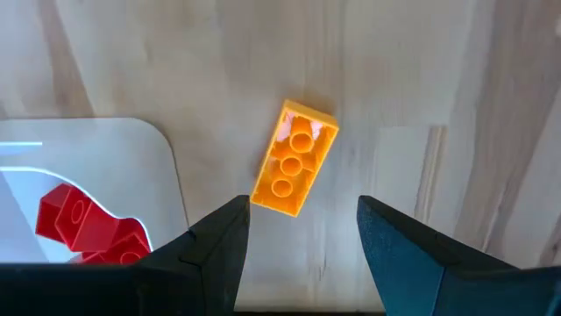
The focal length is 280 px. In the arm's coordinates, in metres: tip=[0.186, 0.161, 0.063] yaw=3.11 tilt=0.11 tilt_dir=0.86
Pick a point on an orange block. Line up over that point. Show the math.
Orange block: pixel (294, 158)
Spot straight below the gripper: (308, 153)
Offset right in the picture ≈ -0.008 m
Offset up in the picture ≈ -0.005 m
Picture right, in the arm's axes = (cos(yaw), sin(yaw)) = (cos(3.11), sin(3.11)) = (-1.000, 0.032)
Picture up, in the arm's axes = (-sin(yaw), cos(yaw)) = (-0.032, -1.000)
Move = offset right × picture right + offset up × picture up = -0.008 × (-1.000, 0.032) + (-0.005) × (-0.032, -1.000) = (0.008, 0.005) m
Target = tip + move = (0.186, 0.161) + (0.008, 0.005) = (0.194, 0.166) m
Distance to move = √(0.008² + 0.005²) = 0.009 m
Lined up already (within 0.02 m)? 0.009 < 0.02, so yes
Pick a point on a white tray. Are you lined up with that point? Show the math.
White tray: pixel (131, 140)
Spot straight below the gripper: (308, 153)
Offset right in the picture ≈ -0.097 m
Offset up in the picture ≈ 0.009 m
Picture right, in the arm's axes = (cos(yaw), sin(yaw)) = (cos(3.11), sin(3.11)) = (-1.000, 0.032)
Picture up, in the arm's axes = (-sin(yaw), cos(yaw)) = (-0.032, -1.000)
Move = offset right × picture right + offset up × picture up = -0.097 × (-1.000, 0.032) + 0.009 × (-0.032, -1.000) = (0.097, -0.012) m
Target = tip + move = (0.186, 0.161) + (0.097, -0.012) = (0.283, 0.149) m
Distance to move = √(0.097² + (-0.012)²) = 0.098 m
Lined up (within 0.02 m)? 0.098 ≥ 0.02, so no
